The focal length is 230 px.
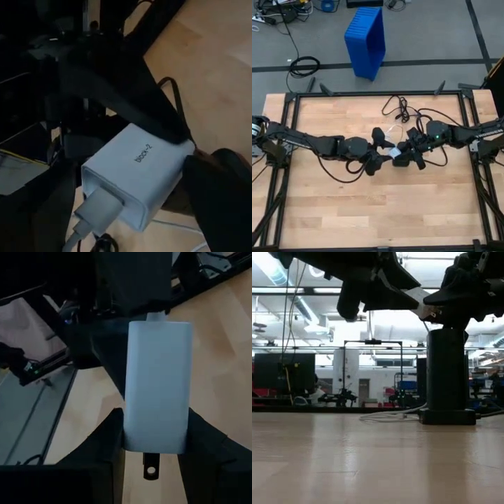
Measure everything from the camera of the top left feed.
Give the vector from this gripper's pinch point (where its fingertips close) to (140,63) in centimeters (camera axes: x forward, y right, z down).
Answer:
(4.0, 0.8, -6.1)

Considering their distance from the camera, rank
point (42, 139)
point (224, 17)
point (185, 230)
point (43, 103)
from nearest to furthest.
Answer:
point (43, 103)
point (185, 230)
point (224, 17)
point (42, 139)

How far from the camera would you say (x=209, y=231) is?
0.087 m

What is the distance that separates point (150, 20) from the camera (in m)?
0.450

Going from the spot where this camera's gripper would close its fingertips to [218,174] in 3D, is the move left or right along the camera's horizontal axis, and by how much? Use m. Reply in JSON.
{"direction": "right", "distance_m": 0.033}

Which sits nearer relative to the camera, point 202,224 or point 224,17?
point 202,224

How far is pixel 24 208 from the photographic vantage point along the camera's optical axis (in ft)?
0.192

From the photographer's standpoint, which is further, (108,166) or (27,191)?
(108,166)

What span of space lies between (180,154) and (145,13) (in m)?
0.426

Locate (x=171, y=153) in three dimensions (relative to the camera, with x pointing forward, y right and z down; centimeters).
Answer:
(11.7, 2.3, 1.4)

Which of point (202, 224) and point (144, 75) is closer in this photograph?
point (202, 224)

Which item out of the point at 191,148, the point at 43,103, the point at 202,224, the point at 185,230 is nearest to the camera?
the point at 202,224

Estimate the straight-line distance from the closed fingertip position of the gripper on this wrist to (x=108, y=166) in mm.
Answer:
12

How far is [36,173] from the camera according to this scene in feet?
9.600

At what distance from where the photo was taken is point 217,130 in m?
0.293

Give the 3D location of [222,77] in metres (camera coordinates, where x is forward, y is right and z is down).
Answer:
(0.312, 0.127, -0.064)

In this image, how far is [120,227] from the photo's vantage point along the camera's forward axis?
1.186ft

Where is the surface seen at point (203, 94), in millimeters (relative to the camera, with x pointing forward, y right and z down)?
(327, 107, -43)

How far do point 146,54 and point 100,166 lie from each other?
410 mm

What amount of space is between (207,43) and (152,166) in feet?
0.995

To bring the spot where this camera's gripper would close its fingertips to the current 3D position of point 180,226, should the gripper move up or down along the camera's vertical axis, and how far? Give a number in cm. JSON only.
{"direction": "down", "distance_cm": 10.5}

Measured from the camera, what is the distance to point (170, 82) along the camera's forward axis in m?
0.390

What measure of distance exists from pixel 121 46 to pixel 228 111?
0.630 feet

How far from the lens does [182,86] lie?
1.192 feet

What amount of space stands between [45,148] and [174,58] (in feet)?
3.750

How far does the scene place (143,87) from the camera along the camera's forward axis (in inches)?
5.50

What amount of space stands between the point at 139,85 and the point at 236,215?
9.0 centimetres
